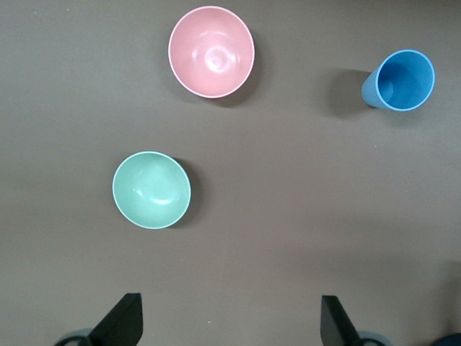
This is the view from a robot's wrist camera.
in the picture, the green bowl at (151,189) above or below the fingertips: Above
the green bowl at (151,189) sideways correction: Left by 17.7 centimetres
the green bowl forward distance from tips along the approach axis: 41.1 centimetres
